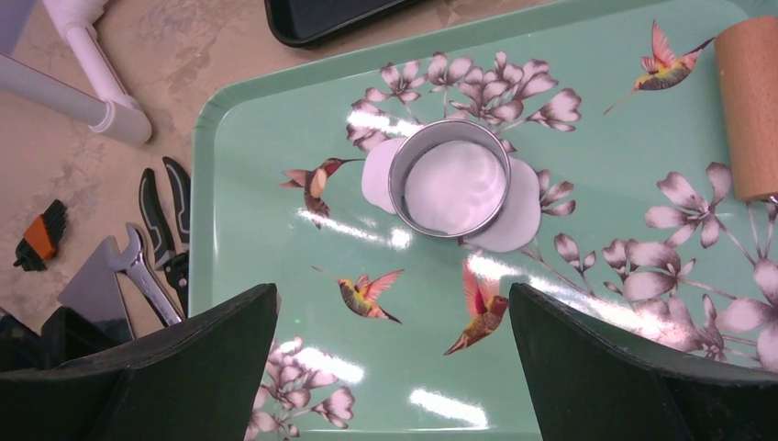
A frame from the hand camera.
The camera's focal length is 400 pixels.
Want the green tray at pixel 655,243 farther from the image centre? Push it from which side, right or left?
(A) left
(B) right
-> (A)
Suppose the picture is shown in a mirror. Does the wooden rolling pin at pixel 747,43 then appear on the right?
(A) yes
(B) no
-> (B)
